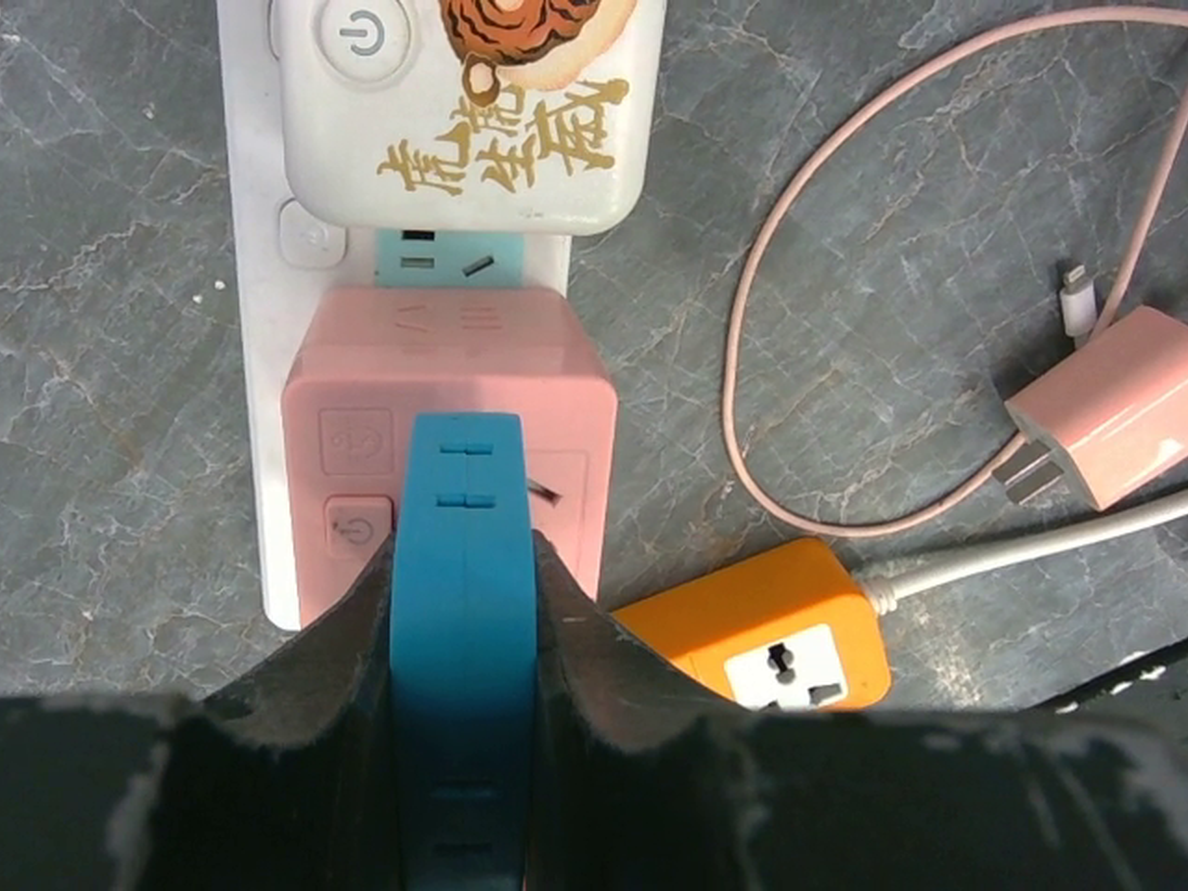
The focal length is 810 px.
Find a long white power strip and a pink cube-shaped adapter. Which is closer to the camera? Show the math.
Long white power strip: pixel (303, 255), depth ≈ 18.2 cm
Pink cube-shaped adapter: pixel (1133, 403), depth ≈ 21.0 cm
Comparison: 18.2 < 21.0
Answer: long white power strip
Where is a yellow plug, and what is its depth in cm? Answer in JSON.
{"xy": [761, 630], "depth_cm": 23.9}
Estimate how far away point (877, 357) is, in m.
0.236
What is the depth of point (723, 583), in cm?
25.8
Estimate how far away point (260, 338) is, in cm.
19.2
